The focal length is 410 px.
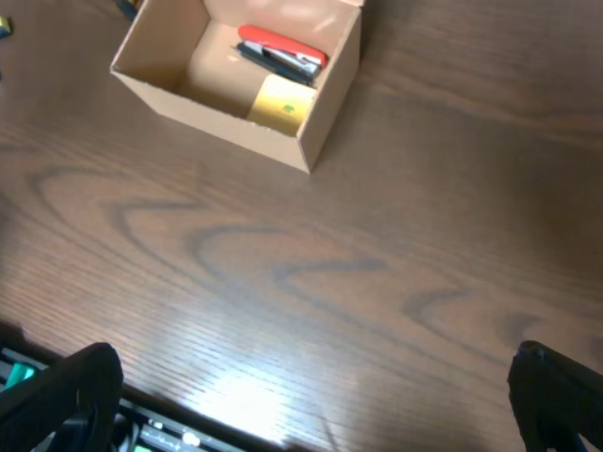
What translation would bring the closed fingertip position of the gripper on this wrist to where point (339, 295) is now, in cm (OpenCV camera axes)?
(3.7, 3.6, 31.6)

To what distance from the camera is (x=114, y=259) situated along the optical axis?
1.457 ft

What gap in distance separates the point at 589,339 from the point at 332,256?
256 mm

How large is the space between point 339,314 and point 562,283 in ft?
0.715

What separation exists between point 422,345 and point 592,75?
1.094 feet

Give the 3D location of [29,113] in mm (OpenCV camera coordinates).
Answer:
(-323, -134, 486)

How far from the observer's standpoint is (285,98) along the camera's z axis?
437 millimetres

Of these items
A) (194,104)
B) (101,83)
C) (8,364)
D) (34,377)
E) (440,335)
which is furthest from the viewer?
(101,83)

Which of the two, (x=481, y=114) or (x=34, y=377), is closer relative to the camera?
(x=34, y=377)

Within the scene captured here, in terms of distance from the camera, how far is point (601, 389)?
0.067m

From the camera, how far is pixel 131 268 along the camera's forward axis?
44.1cm

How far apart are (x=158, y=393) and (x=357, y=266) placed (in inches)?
9.43

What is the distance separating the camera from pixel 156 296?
0.432m

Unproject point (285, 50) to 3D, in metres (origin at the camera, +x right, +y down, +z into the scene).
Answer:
(-0.016, -0.187, 0.434)

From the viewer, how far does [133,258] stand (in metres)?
0.442

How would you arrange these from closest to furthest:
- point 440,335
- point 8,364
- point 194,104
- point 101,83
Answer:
point 194,104 < point 440,335 < point 8,364 < point 101,83

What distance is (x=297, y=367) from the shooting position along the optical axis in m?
0.404

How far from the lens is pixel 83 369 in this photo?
0.086 meters

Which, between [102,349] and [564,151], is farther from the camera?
[564,151]

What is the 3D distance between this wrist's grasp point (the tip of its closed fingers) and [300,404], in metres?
0.334

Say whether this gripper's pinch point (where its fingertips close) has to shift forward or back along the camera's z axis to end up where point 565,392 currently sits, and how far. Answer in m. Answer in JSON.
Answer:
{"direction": "back", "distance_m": 0.024}

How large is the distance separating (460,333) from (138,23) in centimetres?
41.9

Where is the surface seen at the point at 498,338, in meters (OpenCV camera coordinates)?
(0.189, 0.108, 0.387)

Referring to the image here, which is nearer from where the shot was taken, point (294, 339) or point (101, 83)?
point (294, 339)

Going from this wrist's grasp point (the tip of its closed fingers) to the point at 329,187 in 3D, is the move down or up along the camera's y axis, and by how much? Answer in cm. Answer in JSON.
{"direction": "up", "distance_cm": 7.5}

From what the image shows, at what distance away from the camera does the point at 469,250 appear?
1.323ft

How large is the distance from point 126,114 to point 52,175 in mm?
109
